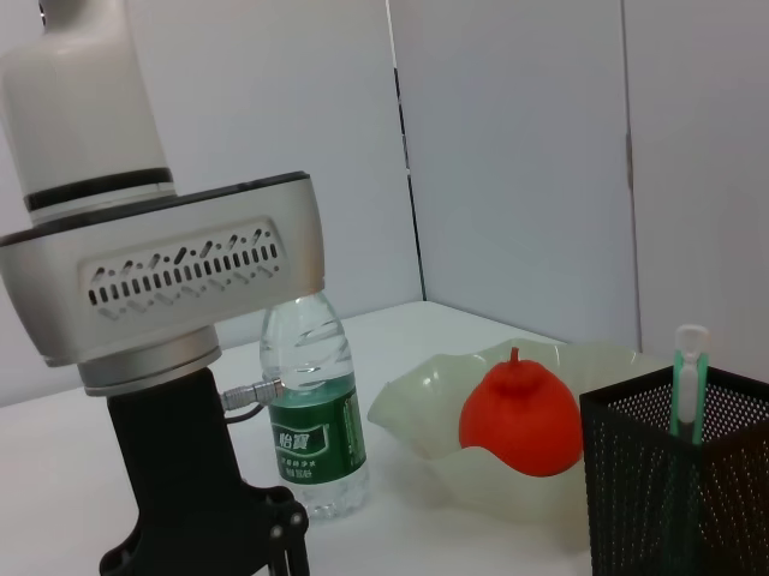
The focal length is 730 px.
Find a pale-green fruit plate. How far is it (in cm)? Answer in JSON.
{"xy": [421, 401], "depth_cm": 56.0}
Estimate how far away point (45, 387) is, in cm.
83.8
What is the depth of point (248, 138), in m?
0.887
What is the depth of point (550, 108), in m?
0.702
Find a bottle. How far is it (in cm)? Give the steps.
Pixel: (314, 408)
Edge pixels: (270, 413), (358, 400)
Size in pixels = sqrt((358 - 270)^2 + (413 - 400)^2) = 89 px
Real size: about 5.7 cm
Depth = focal length * real size / size in pixels = 730 * 5.7 / 89 = 46.8 cm
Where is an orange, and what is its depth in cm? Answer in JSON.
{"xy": [516, 413], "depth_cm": 48.6}
